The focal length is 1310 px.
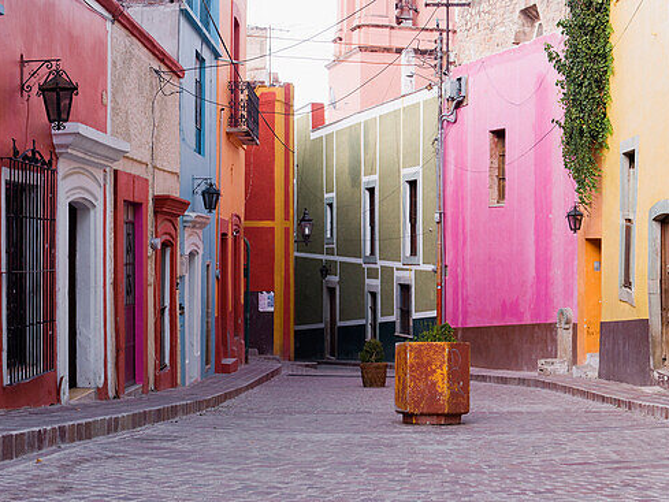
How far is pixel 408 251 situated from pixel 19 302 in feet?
65.6

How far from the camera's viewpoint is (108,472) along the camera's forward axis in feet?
23.8

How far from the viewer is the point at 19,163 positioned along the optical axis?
11140mm

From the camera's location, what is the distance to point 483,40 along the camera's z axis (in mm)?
30158

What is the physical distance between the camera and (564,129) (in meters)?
20.6

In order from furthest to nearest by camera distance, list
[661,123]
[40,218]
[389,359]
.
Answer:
[389,359] > [661,123] > [40,218]

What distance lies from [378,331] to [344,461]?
25.3 meters

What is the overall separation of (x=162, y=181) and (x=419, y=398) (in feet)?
24.6

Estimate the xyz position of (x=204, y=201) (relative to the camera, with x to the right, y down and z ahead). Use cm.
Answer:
(-205, -78, 2073)

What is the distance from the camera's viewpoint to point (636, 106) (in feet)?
57.9

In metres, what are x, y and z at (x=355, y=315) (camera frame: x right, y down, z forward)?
(0.55, 1.71, 34.84)

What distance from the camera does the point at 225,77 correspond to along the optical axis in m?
24.5

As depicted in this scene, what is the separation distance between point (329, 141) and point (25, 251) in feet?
85.0

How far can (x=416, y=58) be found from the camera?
37.2 m

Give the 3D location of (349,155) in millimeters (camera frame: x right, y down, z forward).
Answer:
(404, -2559, 35092)

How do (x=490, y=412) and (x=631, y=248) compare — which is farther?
(x=631, y=248)

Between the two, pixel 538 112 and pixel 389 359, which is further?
pixel 389 359

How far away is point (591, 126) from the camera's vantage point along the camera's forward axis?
19.5 m

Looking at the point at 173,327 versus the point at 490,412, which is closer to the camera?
the point at 490,412

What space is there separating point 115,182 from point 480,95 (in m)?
12.9

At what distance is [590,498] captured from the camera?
6.18m

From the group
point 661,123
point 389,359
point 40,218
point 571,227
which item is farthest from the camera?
point 389,359

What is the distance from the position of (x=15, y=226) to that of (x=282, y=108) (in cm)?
2548
